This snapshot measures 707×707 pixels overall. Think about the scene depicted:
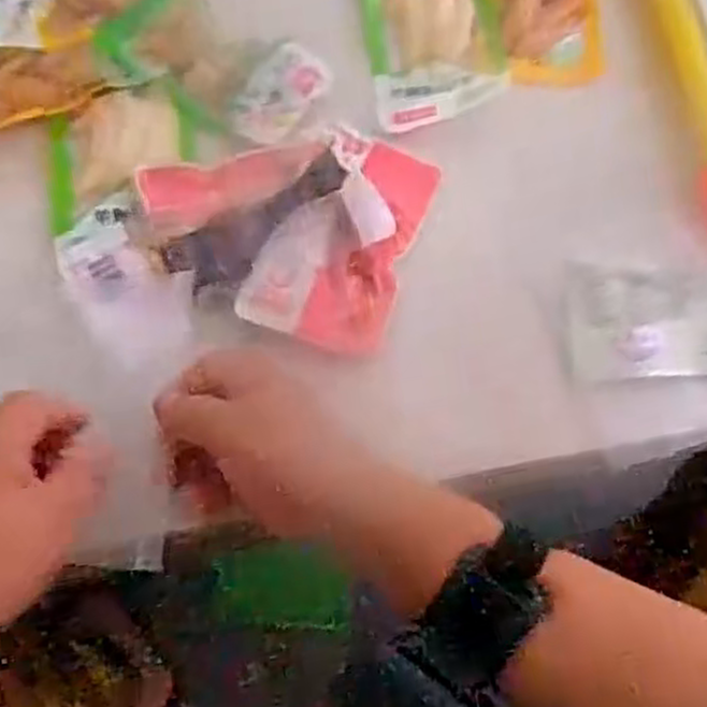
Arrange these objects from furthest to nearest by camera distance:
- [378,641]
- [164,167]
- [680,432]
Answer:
[164,167], [680,432], [378,641]

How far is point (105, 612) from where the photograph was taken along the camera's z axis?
0.330 m

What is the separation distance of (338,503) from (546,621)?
0.097 metres

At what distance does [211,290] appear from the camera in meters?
0.451

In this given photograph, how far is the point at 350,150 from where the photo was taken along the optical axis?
0.495 m

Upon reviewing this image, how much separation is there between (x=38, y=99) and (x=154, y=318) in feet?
0.534

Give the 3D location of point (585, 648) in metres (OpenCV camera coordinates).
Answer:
(0.086, 0.110, 0.307)

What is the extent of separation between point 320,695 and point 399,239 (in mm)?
242

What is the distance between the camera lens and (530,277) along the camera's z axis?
463 mm

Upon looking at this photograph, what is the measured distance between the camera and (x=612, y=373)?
440 millimetres

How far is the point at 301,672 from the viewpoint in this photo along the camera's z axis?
13.16 inches

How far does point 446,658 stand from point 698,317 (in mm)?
231

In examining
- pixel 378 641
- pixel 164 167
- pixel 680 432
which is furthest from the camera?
pixel 164 167

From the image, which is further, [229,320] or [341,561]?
[229,320]

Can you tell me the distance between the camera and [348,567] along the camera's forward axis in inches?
13.67

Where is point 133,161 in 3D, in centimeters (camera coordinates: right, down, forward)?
(-12.4, -10.8, 49.7)

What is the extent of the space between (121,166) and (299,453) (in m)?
0.224

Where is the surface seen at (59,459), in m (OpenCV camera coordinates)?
(-0.120, 0.044, 0.353)

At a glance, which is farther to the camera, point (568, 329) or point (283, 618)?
point (568, 329)

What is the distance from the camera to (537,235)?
0.478 metres

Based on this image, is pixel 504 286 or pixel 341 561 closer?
pixel 341 561

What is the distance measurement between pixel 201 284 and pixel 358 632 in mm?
205

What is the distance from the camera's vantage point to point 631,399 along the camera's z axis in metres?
0.437
